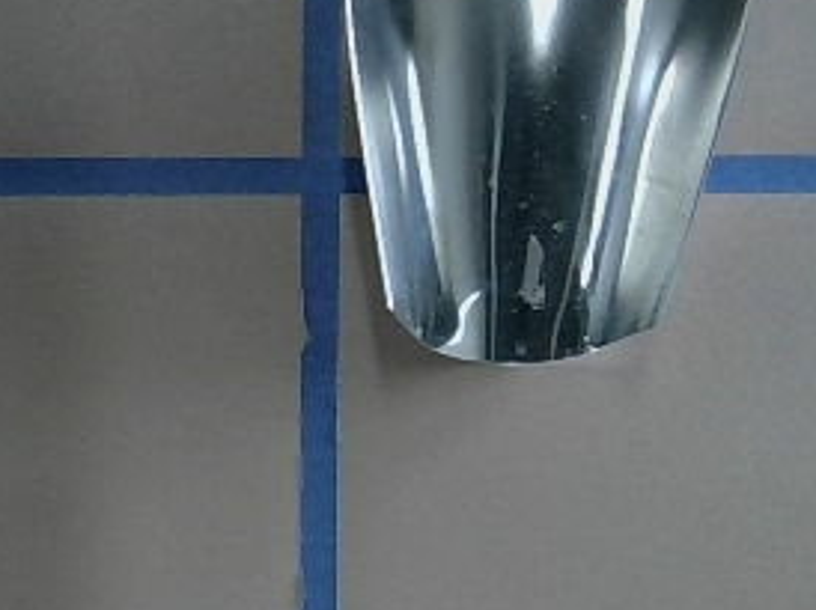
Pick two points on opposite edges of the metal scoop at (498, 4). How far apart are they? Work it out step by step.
True span ≈ 9.5 cm
Edges: (343, 4), (746, 4)
Apparent span = 746 - 343 = 403 px
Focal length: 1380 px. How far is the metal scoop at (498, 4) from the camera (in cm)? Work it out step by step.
Depth = focal length · true span / apparent span = 1380 · 9.5 / 403 = 32.5 cm
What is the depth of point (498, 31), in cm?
33.1
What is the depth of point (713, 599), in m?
0.36
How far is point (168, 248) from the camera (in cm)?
36.4
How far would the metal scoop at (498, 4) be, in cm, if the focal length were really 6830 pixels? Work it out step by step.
Depth = focal length · true span / apparent span = 6830 · 9.5 / 403 = 161.0 cm
